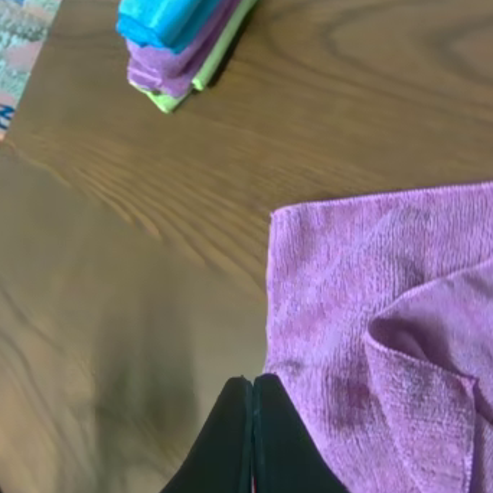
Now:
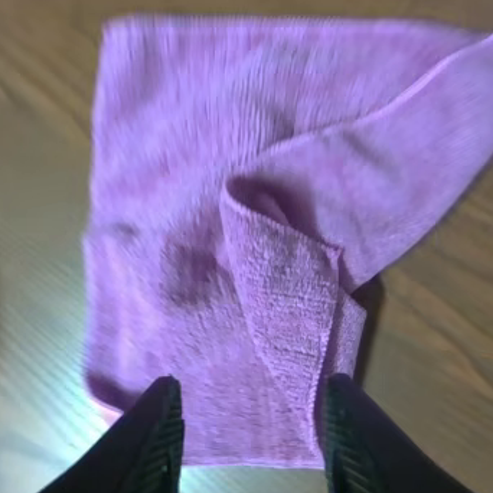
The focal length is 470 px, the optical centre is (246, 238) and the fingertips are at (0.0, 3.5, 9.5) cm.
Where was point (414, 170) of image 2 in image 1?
out of view
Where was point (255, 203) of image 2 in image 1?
[395, 341]
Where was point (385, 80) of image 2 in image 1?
out of view
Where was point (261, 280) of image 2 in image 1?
[402, 406]
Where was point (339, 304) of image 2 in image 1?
[479, 430]
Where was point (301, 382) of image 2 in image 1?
out of view
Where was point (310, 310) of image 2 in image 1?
[449, 435]
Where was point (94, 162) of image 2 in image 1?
[268, 311]
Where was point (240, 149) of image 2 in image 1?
[379, 295]
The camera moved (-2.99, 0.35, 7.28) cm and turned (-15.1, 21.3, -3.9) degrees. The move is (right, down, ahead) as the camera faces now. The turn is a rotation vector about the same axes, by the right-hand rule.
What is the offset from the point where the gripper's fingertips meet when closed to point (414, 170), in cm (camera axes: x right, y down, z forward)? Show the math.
Match in image 1: out of view, so can't triangulate
Depth ≈ 25.1 cm
Right of the camera = (x − centre x) × depth / focal length = (414 − 246) × 25.1 / 470 = 9.0 cm
Down from the camera = (y − centre y) × depth / focal length = (170 − 238) × 25.1 / 470 = -3.6 cm
From the fingertips = (right, down, depth) − fingertips = (9.0, -3.6, 25.1) − (0.0, 3.5, 9.5) = (9.0, -7.1, 15.6) cm
Is that point where the fingertips would close? no
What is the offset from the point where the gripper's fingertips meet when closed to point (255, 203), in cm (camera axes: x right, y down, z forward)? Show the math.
Match in image 1: (395, 341)
Lens distortion: small
Corrected for the turn = (395, 341) rotated by (15.1, -21.3, 3.9) degrees = (211, 216)
Parallax in x = 211 − 255 = -44 px
Pixels from centre = 211 − 246 = -35 px
Depth = (focal length × move right − pixels from centre × move ahead) / parallax = (470 × (-2.99) − (-35) × 7.28) / (-44) = (-1405.3 − (-254.8)) / (-44) = -1150.5 / (-44) = 26.1 cm
Right of the camera = (x − centre x) × depth / focal length = (255 − 246) × 26.1 / 470 = 0.5 cm
Down from the camera = (y − centre y) × depth / focal length = (203 − 238) × 26.1 / 470 = -1.9 cm
From the fingertips = (right, down, depth) − fingertips = (0.5, -1.9, 26.1) − (0.0, 3.5, 9.5) = (0.5, -5.4, 16.6) cm
Is that point where the fingertips would close? no
